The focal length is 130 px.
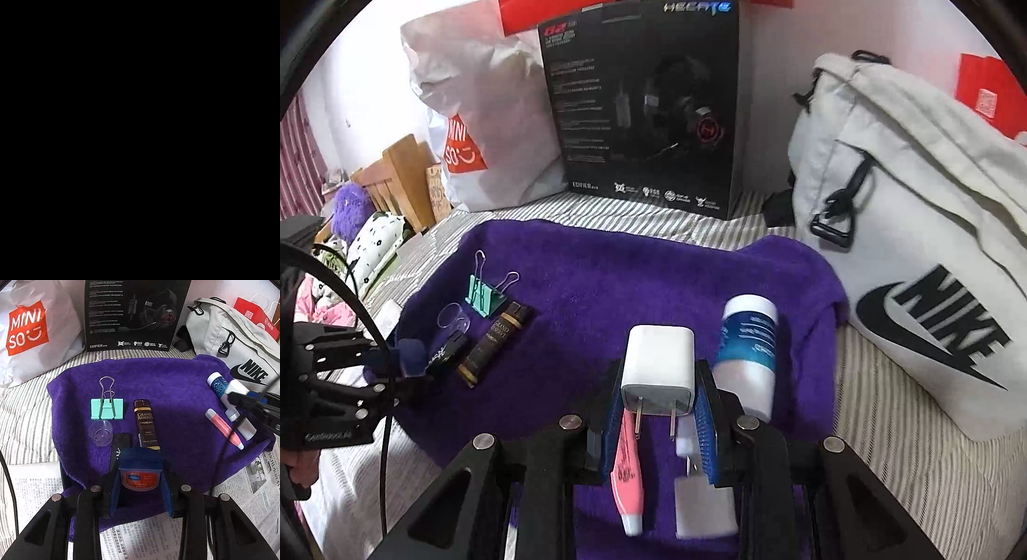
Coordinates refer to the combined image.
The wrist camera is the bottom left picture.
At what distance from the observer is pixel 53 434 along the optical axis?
115mm

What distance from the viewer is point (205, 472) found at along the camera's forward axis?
0.145 metres

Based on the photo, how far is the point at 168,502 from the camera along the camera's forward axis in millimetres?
72

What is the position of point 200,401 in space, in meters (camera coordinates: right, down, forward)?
(0.106, -0.033, 0.215)

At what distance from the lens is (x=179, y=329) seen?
1.111 feet

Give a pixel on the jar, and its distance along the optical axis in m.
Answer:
[140,474], 0.099 m

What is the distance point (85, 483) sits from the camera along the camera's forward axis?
0.104 meters

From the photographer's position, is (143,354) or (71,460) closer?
(71,460)

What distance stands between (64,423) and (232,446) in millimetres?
239

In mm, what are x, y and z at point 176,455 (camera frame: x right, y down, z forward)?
(45, 43, 155)

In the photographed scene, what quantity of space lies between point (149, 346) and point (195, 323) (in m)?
0.150

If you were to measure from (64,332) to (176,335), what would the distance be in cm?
33.3

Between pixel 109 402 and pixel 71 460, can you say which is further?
pixel 109 402

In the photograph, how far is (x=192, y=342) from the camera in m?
0.306

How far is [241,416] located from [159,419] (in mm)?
156

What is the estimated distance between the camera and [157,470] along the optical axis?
9.8cm

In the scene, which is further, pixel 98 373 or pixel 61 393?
pixel 98 373

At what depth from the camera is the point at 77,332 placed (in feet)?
0.706
